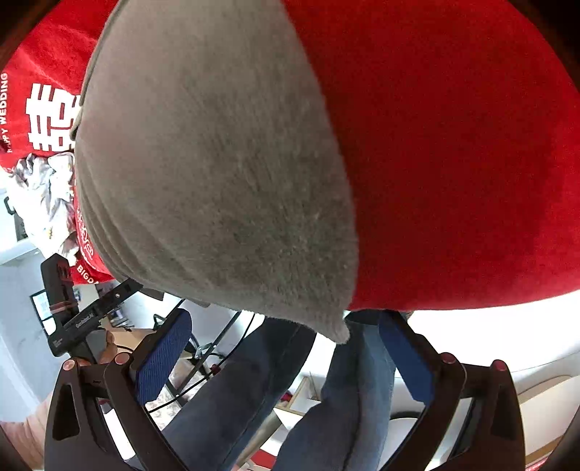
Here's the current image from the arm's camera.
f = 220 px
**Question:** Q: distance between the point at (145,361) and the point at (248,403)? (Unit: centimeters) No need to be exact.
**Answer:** 34cm

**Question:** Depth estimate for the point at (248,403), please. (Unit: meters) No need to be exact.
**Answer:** 0.32m

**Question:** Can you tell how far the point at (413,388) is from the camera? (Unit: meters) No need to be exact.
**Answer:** 0.07m

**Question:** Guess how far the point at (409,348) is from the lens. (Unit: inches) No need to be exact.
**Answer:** 3in

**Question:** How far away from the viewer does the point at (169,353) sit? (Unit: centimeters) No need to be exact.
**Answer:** 8cm

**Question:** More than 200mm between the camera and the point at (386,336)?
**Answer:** no

